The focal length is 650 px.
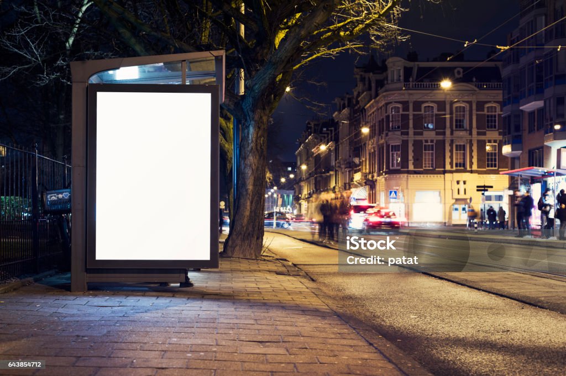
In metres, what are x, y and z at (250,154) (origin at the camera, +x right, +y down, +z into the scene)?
(-0.78, -0.79, 15.38)

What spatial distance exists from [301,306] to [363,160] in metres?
67.1

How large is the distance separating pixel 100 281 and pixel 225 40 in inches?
565

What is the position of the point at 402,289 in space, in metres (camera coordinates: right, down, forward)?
(2.04, 1.72, 11.01)

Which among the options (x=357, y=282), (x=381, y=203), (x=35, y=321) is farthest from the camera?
(x=381, y=203)

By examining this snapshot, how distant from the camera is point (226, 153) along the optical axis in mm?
25672

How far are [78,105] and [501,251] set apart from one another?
16.0m

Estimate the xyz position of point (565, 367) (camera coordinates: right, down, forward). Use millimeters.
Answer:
(2356, 1504, 5398)

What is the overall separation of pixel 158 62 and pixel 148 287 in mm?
3317

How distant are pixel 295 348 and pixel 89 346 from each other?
1.73m

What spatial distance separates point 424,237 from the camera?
30.8 m

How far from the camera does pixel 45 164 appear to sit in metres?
11.4

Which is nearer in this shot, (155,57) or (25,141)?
(155,57)

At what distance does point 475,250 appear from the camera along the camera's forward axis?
21219 millimetres

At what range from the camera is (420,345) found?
6.39m

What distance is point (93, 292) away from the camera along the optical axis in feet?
28.5

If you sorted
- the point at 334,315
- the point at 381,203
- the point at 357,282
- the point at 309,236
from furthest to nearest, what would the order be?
the point at 381,203 → the point at 309,236 → the point at 357,282 → the point at 334,315

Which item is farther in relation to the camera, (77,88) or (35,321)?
(77,88)

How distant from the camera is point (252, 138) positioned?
15.3 meters

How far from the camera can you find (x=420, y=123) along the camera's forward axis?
62469mm

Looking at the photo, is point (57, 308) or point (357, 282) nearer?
point (57, 308)

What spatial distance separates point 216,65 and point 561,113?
34110 mm

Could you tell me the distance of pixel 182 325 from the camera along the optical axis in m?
6.42
